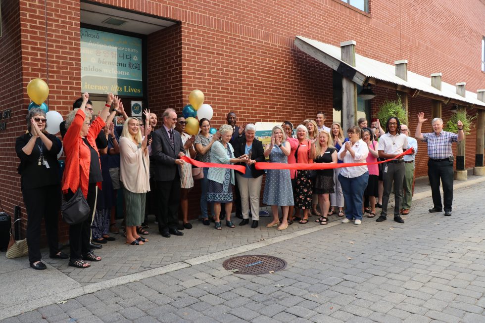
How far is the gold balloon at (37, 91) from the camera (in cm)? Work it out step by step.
Endpoints: (37, 78), (37, 104)
Actual size ≈ 35.7 cm
Size in the image = 104 − 78 = 26 px
Focal length ≈ 400 px
Distance = focal length × actual size / size in the image = 400 × 35.7 / 26 = 549.2 cm
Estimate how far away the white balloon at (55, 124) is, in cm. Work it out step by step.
Endpoints: (54, 110), (54, 134)
Actual size ≈ 33.1 cm
Size in the image = 134 − 110 = 24 px
Distance = focal length × actual size / size in the image = 400 × 33.1 / 24 = 551.7 cm
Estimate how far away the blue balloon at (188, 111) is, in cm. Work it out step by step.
Endpoints: (182, 111), (197, 111)
Actual size ≈ 27.4 cm
Size in the image = 197 − 182 = 15 px
Distance = focal length × actual size / size in the image = 400 × 27.4 / 15 = 730.7 cm
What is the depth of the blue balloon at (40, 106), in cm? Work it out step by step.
Endpoints: (28, 106), (48, 108)
Actual size ≈ 28.4 cm
Size in the image = √((48 − 28)² + (108 − 106)²) = 20 px
Distance = focal length × actual size / size in the image = 400 × 28.4 / 20 = 568.0 cm
